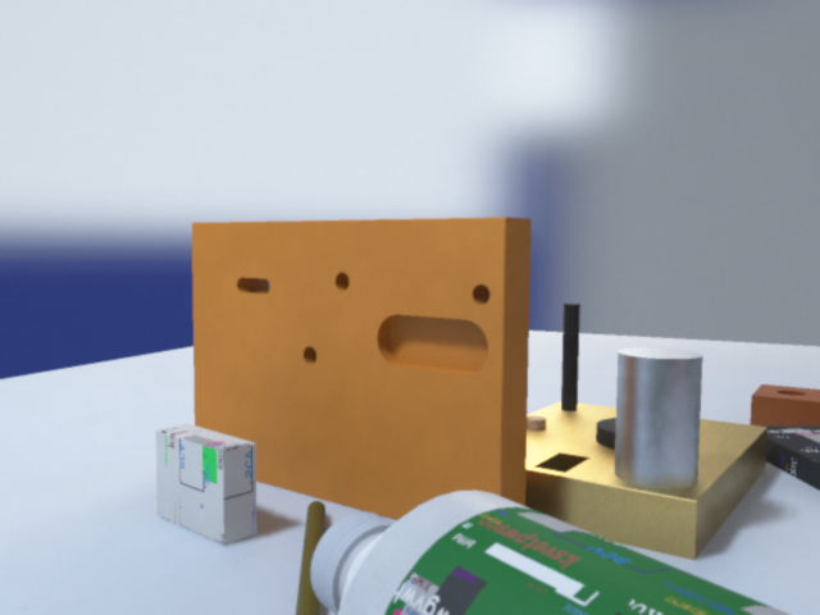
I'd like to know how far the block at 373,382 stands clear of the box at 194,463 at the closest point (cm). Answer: 4.8
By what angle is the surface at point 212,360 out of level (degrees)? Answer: 90
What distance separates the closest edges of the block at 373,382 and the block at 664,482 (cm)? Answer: 1.2
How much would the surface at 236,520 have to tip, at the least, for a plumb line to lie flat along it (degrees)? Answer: 0
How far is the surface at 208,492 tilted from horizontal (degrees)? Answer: 90
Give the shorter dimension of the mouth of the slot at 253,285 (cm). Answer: 0.8
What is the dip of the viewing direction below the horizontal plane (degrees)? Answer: 5
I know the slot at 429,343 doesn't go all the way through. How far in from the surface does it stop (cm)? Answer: 0.9
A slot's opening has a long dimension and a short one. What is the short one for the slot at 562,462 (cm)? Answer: 1.6
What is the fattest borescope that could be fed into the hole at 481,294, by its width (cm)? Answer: 0.9
